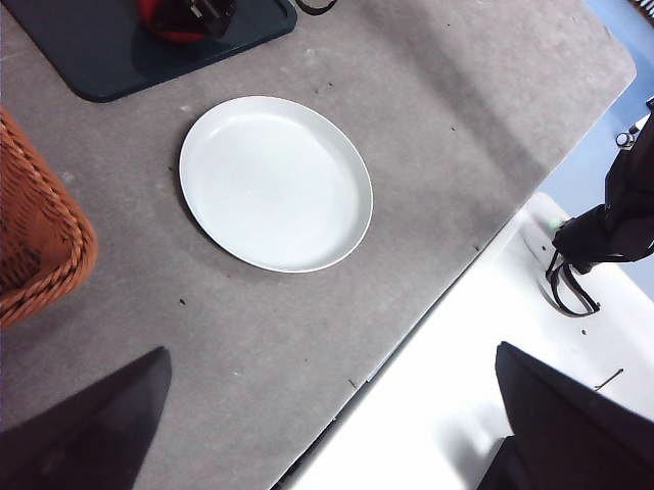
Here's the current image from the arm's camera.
Along the gripper's forward direction, how far do the fingertips have left to the plate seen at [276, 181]? 0.339 m.
Does aligning the hand with the plate involve moving right? Yes or no? No.
Tell me the sideways offset of the wicker basket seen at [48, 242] relative to the end effector. Left by 0.198 m.
